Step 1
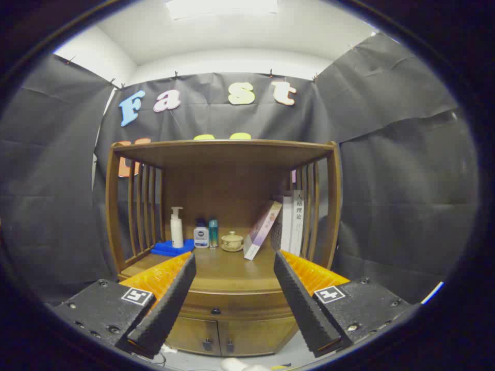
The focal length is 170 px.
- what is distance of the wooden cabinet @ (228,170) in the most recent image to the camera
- ~68.1 cm
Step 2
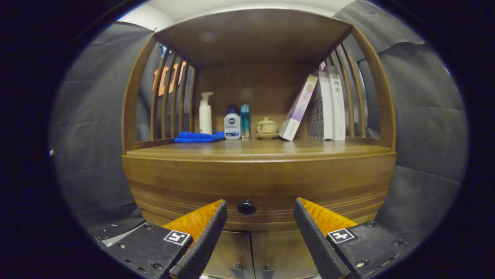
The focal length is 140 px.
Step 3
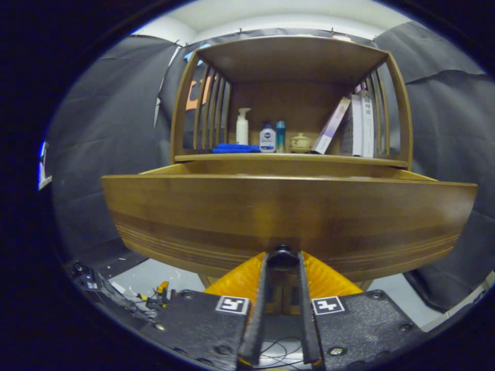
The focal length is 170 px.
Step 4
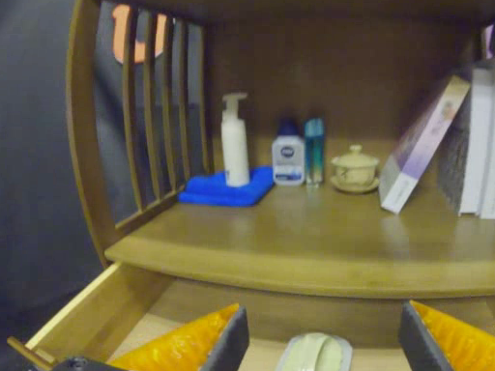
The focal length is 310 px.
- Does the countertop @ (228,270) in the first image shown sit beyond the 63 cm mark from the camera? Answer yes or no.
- no
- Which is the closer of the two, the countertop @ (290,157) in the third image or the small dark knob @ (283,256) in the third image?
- the small dark knob
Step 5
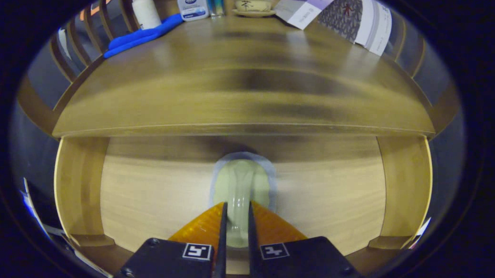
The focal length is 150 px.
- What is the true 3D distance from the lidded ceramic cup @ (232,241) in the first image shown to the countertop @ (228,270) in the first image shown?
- ~16.0 cm
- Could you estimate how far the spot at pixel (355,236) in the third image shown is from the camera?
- ~12.6 cm
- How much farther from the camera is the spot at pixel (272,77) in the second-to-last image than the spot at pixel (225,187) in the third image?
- 42.7 cm
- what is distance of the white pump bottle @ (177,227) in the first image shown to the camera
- ~57.0 cm
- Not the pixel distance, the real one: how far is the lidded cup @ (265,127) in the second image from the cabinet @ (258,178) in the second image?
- ~29.7 cm
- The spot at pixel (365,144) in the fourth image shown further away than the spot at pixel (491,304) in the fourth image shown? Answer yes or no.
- yes
